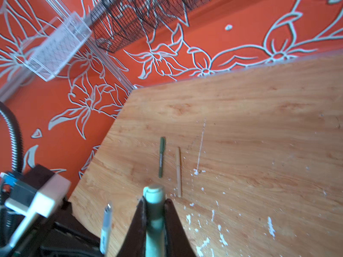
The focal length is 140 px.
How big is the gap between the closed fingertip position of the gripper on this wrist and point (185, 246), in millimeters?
37

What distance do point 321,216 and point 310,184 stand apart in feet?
0.159

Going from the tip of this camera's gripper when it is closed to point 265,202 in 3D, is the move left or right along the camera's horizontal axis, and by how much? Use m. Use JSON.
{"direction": "right", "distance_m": 0.195}

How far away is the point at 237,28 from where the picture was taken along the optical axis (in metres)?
0.455

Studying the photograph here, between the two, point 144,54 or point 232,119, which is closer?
point 232,119

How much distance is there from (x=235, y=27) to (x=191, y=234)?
0.547 metres

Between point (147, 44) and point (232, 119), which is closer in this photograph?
point (232, 119)

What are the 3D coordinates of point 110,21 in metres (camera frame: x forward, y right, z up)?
(0.561, -0.253, 0.418)

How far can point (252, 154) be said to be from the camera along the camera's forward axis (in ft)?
1.212

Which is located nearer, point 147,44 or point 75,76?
point 147,44

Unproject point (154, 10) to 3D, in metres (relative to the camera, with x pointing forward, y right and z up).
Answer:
(0.469, -0.057, 0.370)

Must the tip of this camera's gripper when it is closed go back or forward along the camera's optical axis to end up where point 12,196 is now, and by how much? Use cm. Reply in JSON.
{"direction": "forward", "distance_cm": 4.4}

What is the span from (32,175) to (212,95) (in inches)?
20.22

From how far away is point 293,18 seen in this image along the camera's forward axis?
15.63 inches

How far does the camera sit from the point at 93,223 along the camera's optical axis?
49.2 cm

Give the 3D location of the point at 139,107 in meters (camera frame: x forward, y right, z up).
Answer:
(0.742, -0.173, 0.104)

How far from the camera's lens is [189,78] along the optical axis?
0.678 m

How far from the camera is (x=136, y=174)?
513 mm

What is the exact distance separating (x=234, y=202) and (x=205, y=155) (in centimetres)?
12.8

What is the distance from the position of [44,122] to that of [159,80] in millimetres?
573

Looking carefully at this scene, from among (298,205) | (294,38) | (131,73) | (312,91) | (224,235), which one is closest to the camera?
(298,205)

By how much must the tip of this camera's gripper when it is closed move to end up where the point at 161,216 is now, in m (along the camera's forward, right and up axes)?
(-0.007, 0.005, -0.001)

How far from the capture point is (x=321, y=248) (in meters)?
0.255

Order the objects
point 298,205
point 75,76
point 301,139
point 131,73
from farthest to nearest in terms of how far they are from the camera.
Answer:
1. point 131,73
2. point 75,76
3. point 301,139
4. point 298,205

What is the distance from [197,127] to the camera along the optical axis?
19.34 inches

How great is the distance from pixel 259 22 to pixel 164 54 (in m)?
0.340

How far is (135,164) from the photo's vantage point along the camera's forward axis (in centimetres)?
54.0
